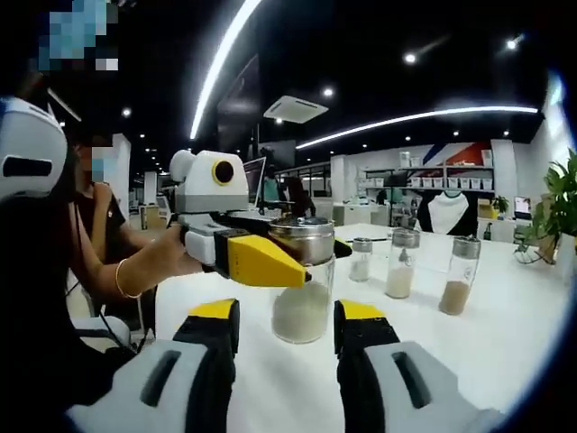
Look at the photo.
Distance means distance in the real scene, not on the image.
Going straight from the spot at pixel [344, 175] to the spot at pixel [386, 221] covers 2.11 m.
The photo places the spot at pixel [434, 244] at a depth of 0.61 m.
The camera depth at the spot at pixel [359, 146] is 5.10 m.
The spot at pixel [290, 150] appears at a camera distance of 2.10 m.
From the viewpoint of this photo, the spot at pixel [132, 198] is 4.65 m away.
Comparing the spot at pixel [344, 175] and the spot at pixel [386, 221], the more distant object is the spot at pixel [344, 175].
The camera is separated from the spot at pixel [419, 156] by 4.13 m.
